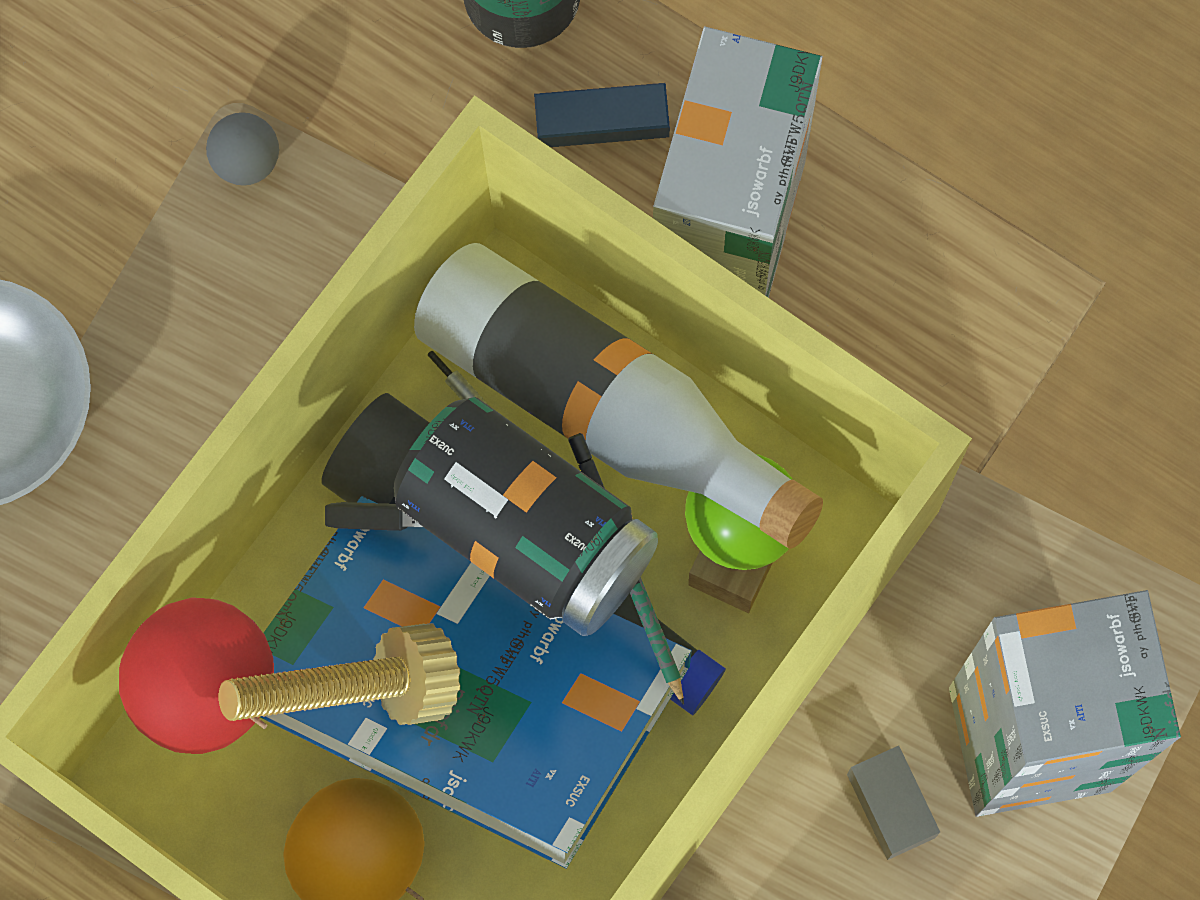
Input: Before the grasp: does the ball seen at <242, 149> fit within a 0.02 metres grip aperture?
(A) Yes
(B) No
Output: (B) No
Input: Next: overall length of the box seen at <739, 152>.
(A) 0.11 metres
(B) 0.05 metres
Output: (A) 0.11 metres
